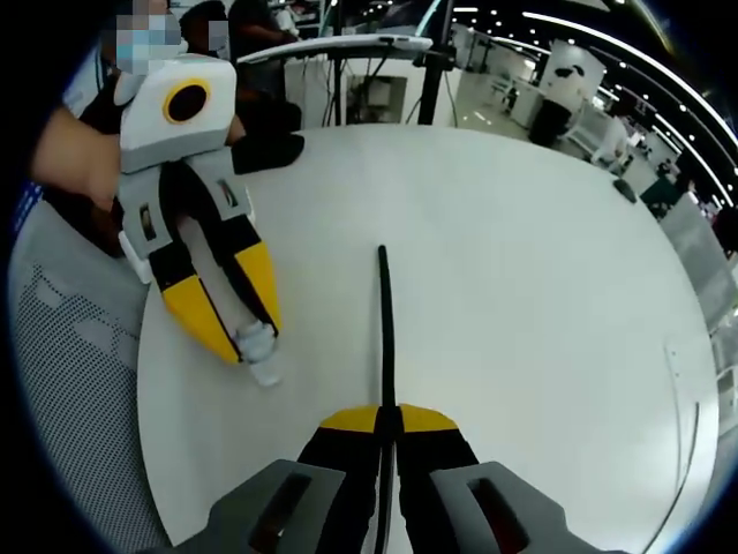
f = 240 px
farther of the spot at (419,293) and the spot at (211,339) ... The spot at (419,293).
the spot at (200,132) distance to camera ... 0.091 metres.
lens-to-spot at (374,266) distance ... 0.174 metres.
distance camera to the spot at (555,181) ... 0.297 metres.
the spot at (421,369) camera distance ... 0.137 metres.
